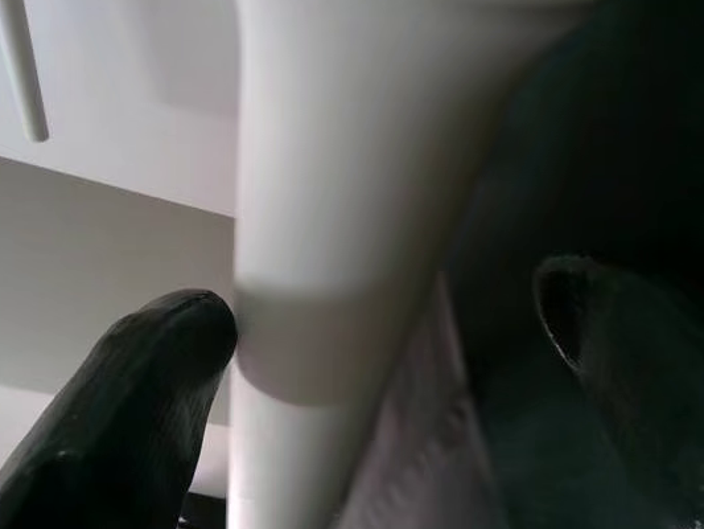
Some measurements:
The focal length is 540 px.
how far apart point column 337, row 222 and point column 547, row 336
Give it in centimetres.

About 4.4 cm

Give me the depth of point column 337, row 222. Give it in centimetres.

About 7.5 cm

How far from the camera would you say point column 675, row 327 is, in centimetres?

About 7.4 cm

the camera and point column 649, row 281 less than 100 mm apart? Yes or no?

Yes

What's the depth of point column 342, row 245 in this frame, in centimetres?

About 7.8 cm

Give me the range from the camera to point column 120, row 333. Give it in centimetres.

About 7.5 cm

